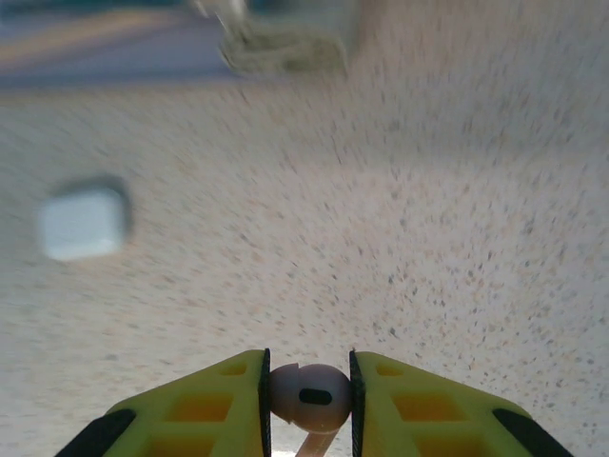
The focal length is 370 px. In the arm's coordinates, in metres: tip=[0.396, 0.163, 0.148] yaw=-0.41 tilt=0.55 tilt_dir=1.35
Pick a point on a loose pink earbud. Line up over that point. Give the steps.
Loose pink earbud: pixel (306, 396)
Going straight down, the gripper lands at: (311, 370)
Gap right in the picture: about 0.000 m
Gap up in the picture: about -0.003 m
Picture right, in the arm's axes = (cos(yaw), sin(yaw)) = (cos(-0.41), sin(-0.41)) = (0.917, -0.399)
Picture up, in the arm's axes = (-sin(yaw), cos(yaw)) = (0.399, 0.917)
Move = gap right * picture right + gap up * picture up = 0.000 * (0.917, -0.399) + (-0.003) * (0.399, 0.917) = (-0.001, -0.003) m
New position = tip + move = (0.396, 0.163) + (-0.001, -0.003) = (0.395, 0.160) m
Distance to move = sqrt((-0.001)^2 + (-0.003)^2) = 0.003 m
Lined up already (within 0.02 m)? 0.003 < 0.02, so yes
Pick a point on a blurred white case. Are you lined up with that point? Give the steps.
Blurred white case: pixel (84, 224)
Going straight down, the gripper lands at: (311, 370)
Gap right in the picture: about -0.162 m
Gap up in the picture: about 0.052 m
Picture right, in the arm's axes = (cos(yaw), sin(yaw)) = (cos(-0.41), sin(-0.41)) = (0.917, -0.399)
Picture up, in the arm's axes = (-sin(yaw), cos(yaw)) = (0.399, 0.917)
Move = gap right * picture right + gap up * picture up = -0.162 * (0.917, -0.399) + 0.052 * (0.399, 0.917) = (-0.128, 0.112) m
New position = tip + move = (0.396, 0.163) + (-0.128, 0.112) = (0.268, 0.275) m
Distance to move = sqrt((-0.128)^2 + 0.112^2) = 0.170 m
Lined up (within 0.02 m)? 0.170 >= 0.02, so no
